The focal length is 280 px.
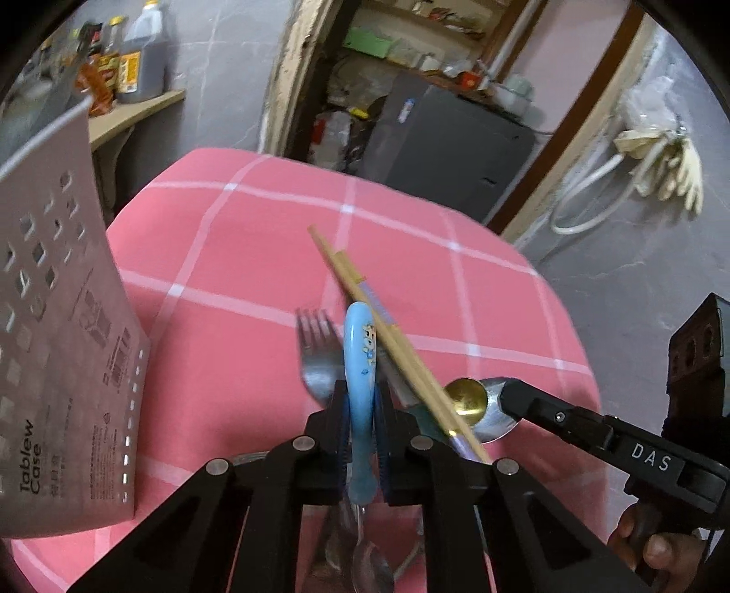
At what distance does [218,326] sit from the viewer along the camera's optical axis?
151 millimetres

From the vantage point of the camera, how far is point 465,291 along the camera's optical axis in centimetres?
21.6

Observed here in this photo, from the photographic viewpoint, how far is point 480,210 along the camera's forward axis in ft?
3.453

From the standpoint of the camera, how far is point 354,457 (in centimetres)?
10.6

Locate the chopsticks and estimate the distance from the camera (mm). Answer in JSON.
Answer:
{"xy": [388, 329], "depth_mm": 154}

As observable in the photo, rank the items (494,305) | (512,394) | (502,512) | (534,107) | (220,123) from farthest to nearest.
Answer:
(534,107)
(220,123)
(494,305)
(512,394)
(502,512)

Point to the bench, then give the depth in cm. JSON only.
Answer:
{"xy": [237, 255], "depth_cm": 17.7}

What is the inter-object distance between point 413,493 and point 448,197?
1128 millimetres

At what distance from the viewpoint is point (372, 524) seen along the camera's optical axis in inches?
4.63

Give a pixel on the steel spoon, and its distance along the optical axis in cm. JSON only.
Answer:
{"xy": [494, 413], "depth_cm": 13.8}

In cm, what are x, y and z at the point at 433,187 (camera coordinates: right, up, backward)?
(27.6, 49.7, -96.4)

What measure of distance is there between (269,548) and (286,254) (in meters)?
0.175

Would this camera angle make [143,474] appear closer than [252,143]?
Yes

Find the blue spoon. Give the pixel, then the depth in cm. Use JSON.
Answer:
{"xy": [360, 365], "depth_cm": 10.6}

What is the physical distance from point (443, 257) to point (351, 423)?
172 mm

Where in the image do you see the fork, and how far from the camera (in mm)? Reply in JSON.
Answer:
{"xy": [315, 351], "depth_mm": 154}

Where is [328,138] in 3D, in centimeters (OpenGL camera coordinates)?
(-16.4, 92.4, -123.3)

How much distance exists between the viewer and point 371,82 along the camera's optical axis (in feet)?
4.093

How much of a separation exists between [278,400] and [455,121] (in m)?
0.990

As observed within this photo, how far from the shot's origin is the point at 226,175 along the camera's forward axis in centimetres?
21.2

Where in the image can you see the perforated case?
(54, 329)

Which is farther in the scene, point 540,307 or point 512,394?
point 540,307

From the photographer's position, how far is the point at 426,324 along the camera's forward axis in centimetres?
19.0
